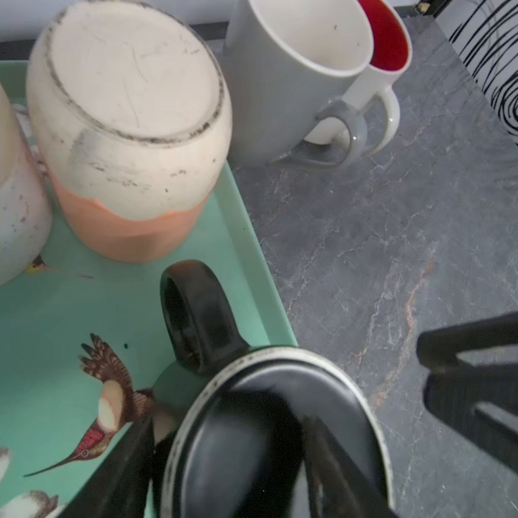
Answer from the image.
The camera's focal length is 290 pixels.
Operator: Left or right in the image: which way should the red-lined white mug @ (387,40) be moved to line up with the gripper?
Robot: Left
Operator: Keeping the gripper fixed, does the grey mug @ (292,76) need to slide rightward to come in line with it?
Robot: No
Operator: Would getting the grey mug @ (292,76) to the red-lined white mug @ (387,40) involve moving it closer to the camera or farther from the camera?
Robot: Farther
